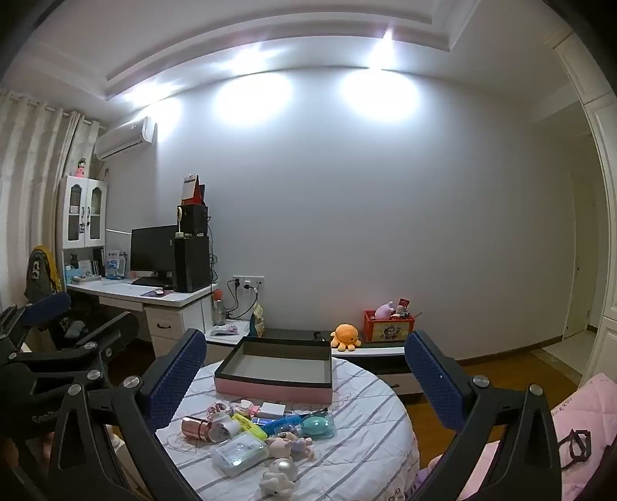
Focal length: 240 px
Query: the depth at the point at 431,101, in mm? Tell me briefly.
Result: In this image, the depth of the point at 431,101 is roughly 1439mm.
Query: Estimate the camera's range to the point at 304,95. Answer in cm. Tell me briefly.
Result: From the viewpoint of this photo, the point at 304,95 is 154.7cm away.
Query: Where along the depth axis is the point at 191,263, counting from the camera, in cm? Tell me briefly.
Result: The range from the camera to the point at 191,263 is 144.0cm.
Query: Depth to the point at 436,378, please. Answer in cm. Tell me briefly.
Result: Looking through the camera, the point at 436,378 is about 8.3cm away.
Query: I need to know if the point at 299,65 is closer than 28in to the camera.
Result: No.
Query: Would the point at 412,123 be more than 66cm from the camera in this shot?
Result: Yes.
